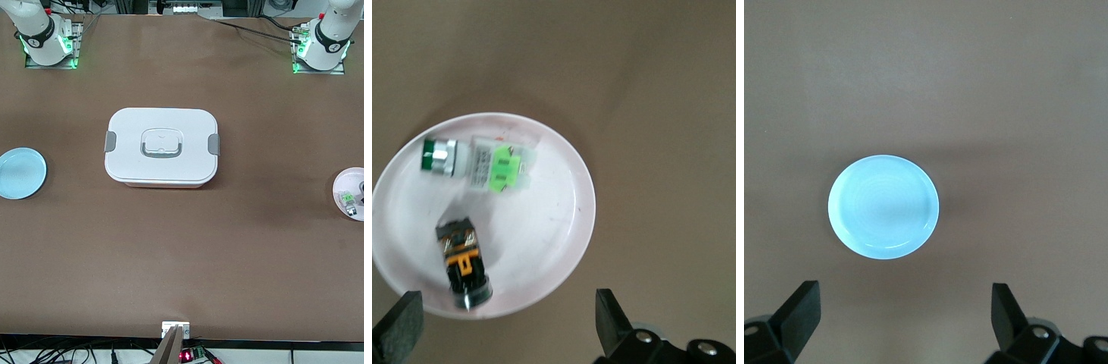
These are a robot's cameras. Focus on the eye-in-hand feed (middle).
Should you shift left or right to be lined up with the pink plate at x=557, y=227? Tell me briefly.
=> Right!
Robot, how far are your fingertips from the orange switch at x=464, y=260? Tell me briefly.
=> Around 2.9 inches to the orange switch at x=464, y=260.
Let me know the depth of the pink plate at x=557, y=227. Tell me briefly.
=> About 11.0 inches.
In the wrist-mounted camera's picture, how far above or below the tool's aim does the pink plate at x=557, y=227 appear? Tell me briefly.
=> Roughly 0.5 inches up.
